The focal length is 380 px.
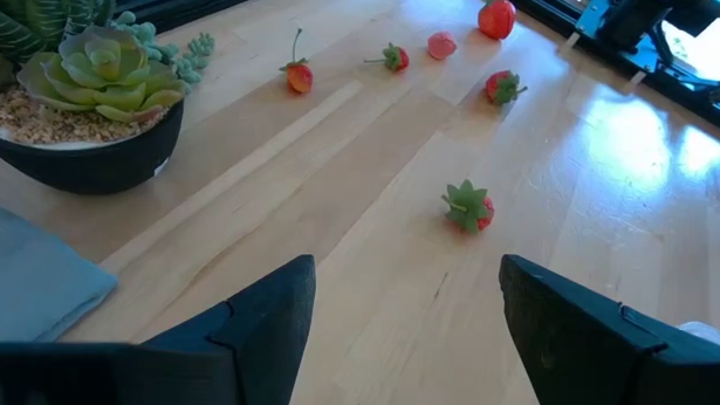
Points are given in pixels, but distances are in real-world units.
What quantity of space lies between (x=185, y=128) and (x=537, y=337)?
11.34 inches

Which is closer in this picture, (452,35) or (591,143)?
(591,143)

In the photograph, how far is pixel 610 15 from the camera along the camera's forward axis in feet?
1.84

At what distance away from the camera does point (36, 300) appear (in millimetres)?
187

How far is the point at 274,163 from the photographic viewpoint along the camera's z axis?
11.76 inches

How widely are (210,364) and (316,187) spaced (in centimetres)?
24.2

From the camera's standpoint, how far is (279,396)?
0.08 metres

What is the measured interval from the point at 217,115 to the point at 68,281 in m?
0.16

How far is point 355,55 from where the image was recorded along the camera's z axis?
0.41 m

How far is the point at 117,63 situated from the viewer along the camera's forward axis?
20.1cm

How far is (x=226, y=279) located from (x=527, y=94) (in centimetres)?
41.8

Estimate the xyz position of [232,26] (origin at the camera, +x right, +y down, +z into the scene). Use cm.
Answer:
(-12.9, -17.8, 38.4)

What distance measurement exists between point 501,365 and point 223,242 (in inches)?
7.98

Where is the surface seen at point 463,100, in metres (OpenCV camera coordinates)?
(0.115, -0.114, 0.423)

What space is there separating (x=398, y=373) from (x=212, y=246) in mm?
142

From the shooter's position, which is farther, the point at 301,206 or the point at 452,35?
the point at 452,35

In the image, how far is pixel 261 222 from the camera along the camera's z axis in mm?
265

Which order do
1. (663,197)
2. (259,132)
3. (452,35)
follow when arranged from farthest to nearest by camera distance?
(452,35) > (663,197) > (259,132)

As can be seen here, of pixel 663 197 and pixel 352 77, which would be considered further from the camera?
pixel 663 197

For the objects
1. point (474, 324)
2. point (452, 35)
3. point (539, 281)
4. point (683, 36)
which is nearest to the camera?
point (539, 281)

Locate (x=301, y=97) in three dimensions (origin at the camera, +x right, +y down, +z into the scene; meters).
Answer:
(-0.054, -0.097, 0.352)

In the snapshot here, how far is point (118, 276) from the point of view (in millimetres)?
218

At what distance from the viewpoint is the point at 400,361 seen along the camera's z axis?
0.769 ft
